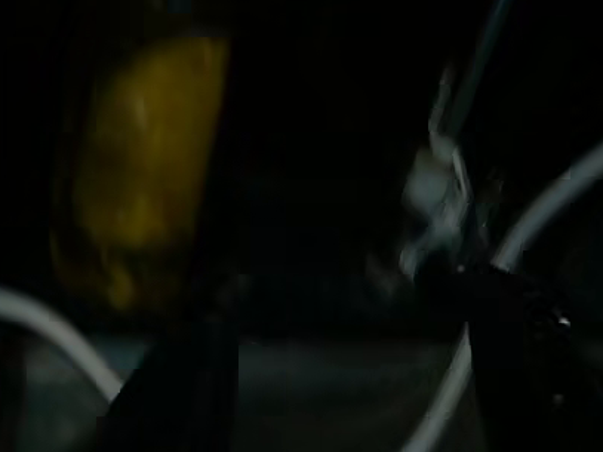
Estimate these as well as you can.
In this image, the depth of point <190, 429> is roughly 72 mm.
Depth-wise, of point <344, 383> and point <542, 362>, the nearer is point <542, 362>.
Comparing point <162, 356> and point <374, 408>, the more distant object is point <374, 408>.
